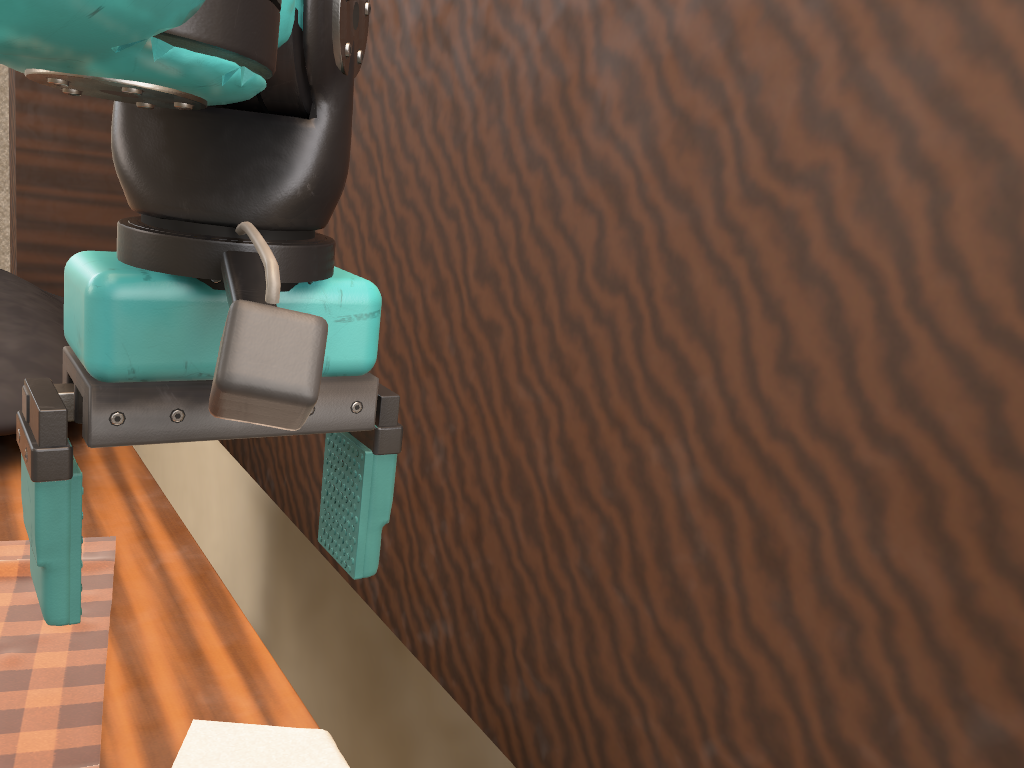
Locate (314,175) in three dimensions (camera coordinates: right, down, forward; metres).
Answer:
(-0.061, -0.065, 0.288)

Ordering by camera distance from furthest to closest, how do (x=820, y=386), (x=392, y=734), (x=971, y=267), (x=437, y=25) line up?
(x=392, y=734) → (x=437, y=25) → (x=820, y=386) → (x=971, y=267)

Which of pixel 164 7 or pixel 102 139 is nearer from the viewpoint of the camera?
pixel 164 7

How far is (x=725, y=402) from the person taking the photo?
1.736 ft

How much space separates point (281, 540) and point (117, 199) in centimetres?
65.0

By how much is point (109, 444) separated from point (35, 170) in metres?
1.397

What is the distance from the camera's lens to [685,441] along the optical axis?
557 millimetres

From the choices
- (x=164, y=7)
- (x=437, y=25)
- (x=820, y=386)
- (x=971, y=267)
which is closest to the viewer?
(x=164, y=7)

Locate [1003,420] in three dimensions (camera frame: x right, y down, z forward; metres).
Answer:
(0.210, 0.016, 0.396)

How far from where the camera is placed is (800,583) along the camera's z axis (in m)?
0.489

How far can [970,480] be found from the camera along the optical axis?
1.342 feet

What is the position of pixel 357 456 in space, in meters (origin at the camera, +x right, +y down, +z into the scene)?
(-0.058, 0.027, 0.346)

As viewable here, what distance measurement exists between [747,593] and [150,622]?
49.4cm

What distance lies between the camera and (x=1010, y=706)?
39.7 centimetres

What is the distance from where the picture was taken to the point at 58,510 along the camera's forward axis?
0.285 meters

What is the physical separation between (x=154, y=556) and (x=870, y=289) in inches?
27.24

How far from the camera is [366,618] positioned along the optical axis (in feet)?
4.485

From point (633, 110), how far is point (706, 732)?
384mm

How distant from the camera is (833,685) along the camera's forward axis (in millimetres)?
473

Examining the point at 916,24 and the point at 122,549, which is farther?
the point at 122,549

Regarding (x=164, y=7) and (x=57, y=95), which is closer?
(x=164, y=7)

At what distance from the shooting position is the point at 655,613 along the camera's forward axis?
585 mm

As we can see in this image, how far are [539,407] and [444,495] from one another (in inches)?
6.61
